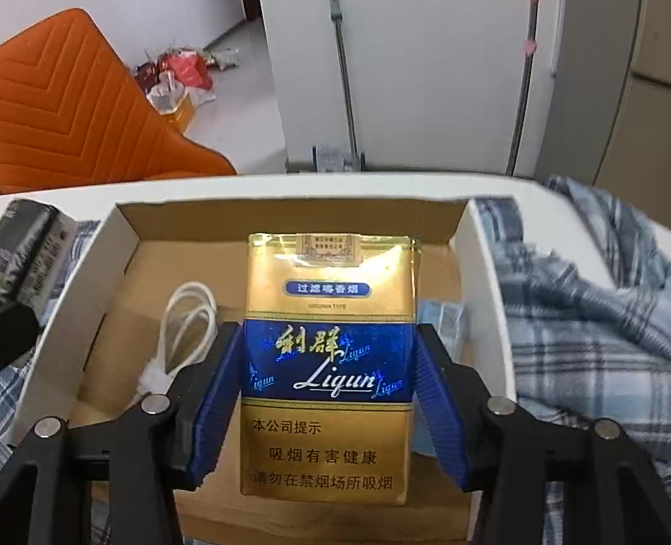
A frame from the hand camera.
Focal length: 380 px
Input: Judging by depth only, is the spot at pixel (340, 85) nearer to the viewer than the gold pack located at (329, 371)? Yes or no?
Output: no
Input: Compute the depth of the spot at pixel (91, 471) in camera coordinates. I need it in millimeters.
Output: 63 mm
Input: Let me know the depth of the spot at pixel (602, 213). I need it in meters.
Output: 0.24 m
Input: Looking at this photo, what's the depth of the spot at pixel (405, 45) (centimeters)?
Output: 102 cm
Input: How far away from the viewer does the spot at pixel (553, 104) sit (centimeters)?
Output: 101 cm
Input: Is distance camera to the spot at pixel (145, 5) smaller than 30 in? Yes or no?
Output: no
